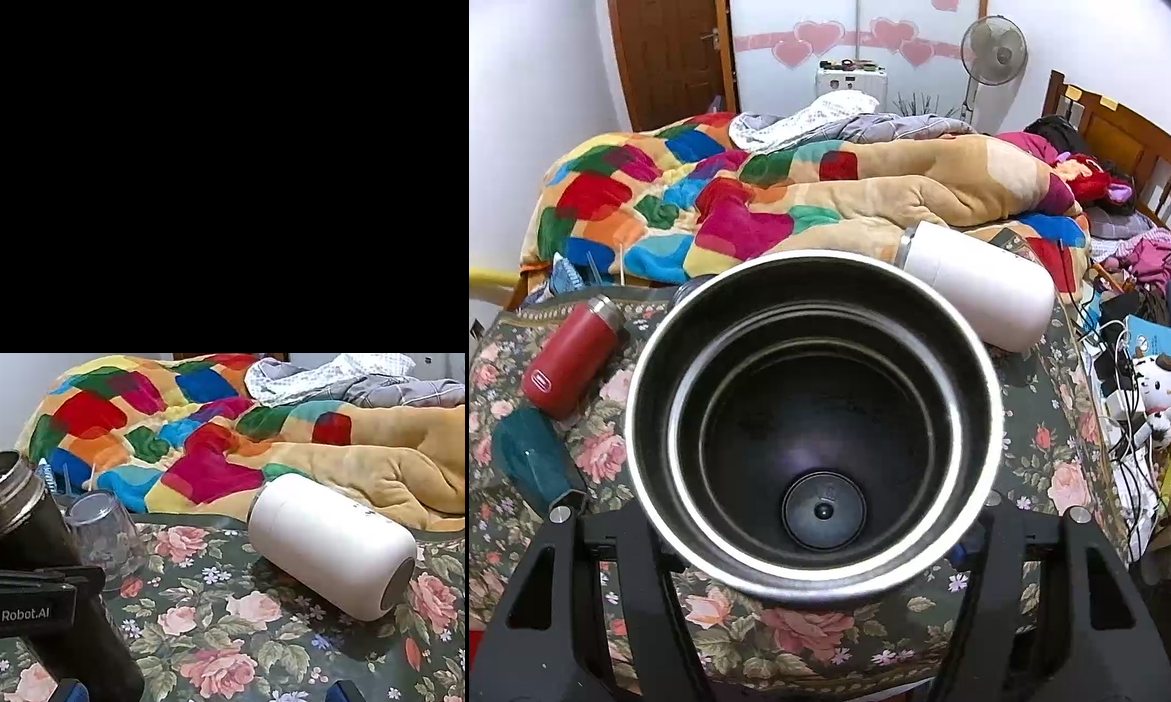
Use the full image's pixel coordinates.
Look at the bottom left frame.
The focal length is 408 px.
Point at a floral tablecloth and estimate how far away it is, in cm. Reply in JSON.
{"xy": [249, 676], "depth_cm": 30.9}
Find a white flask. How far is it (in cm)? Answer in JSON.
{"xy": [333, 551], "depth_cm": 29.1}
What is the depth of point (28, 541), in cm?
18.6
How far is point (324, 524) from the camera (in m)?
0.301
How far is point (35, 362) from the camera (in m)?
1.619
